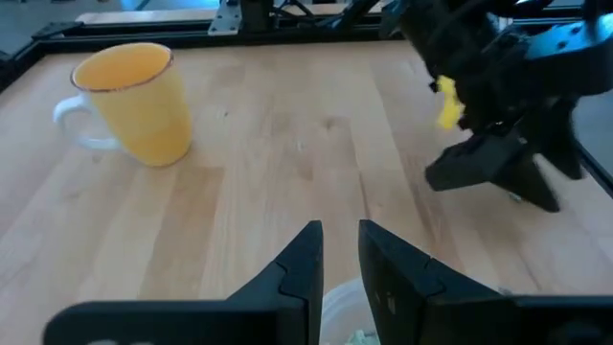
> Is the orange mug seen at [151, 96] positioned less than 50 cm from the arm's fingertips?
Yes.
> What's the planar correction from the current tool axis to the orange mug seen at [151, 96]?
Left by 14.7 cm, up by 2.9 cm.
